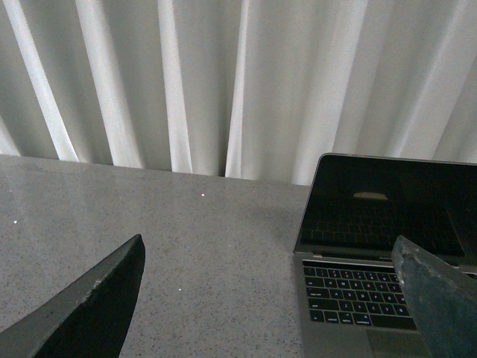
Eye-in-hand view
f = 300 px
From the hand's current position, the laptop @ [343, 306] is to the right.
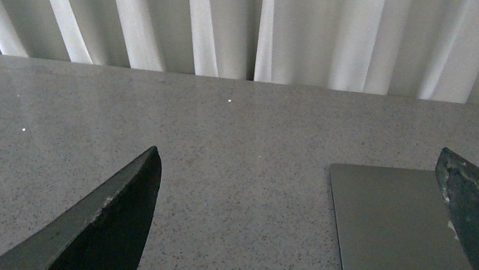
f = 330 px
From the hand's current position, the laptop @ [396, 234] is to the right.
